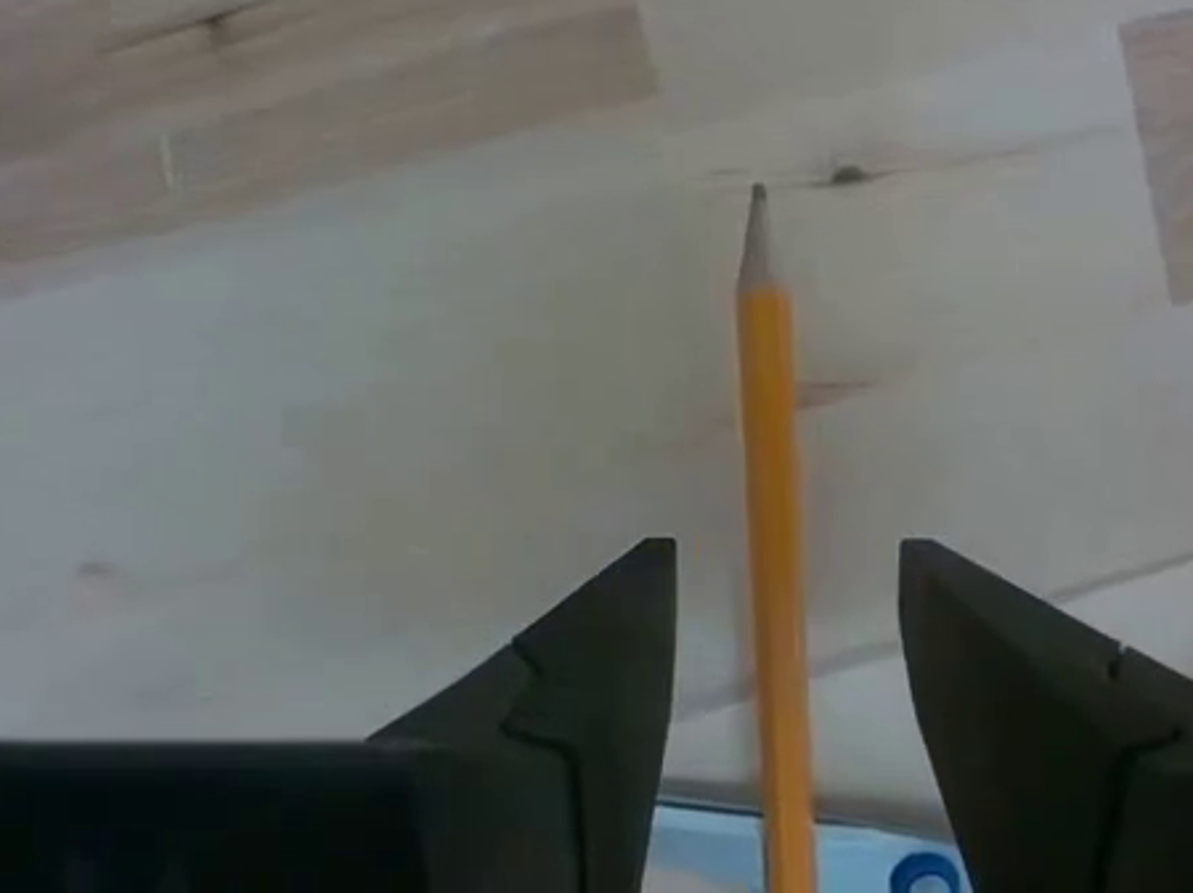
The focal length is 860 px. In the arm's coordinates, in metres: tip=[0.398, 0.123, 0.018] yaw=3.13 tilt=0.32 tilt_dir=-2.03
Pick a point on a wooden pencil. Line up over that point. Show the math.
Wooden pencil: pixel (772, 523)
Spot straight below the gripper: (751, 523)
Offset right in the image: about 0.003 m
Offset up in the image: about 0.000 m
Image right, in the arm's axes = (cos(yaw), sin(yaw)) = (cos(3.13), sin(3.13)) = (-1.000, 0.012)
Image up, in the arm's axes = (-sin(yaw), cos(yaw)) = (-0.012, -1.000)
Move = offset right * image right + offset up * image up = 0.003 * (-1.000, 0.012) + 0.000 * (-0.012, -1.000) = (-0.003, 0.000) m
Goal = tip + move = (0.398, 0.123) + (-0.003, 0.000) = (0.395, 0.123) m
Distance to move = sqrt((-0.003)^2 + 0.000^2) = 0.003 m
Lined up to begin with (within 0.02 m)? 0.003 < 0.02, so yes
